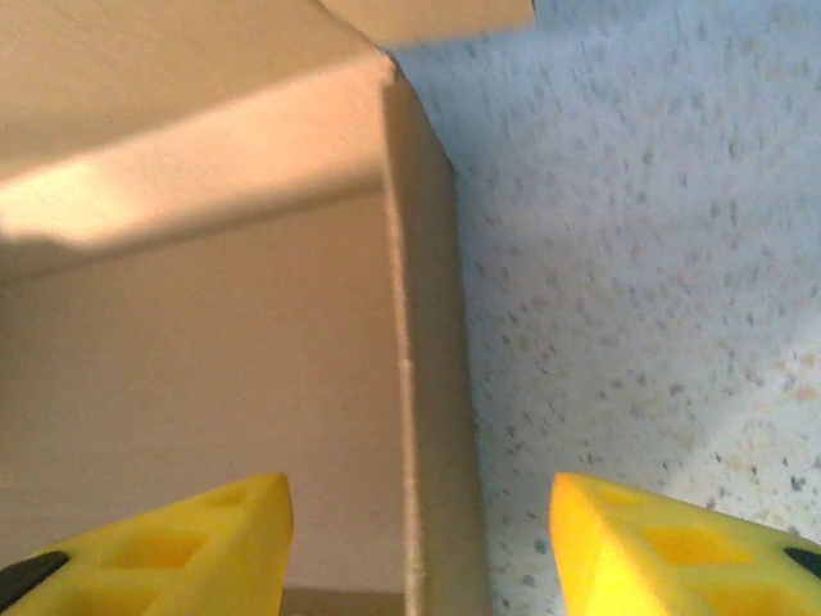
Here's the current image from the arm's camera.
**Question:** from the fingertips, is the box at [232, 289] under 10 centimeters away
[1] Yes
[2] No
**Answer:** [2] No

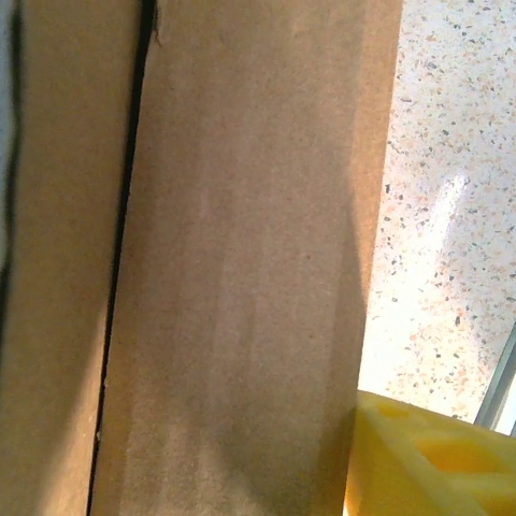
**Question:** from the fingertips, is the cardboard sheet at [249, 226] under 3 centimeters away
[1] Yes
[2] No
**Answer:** [2] No

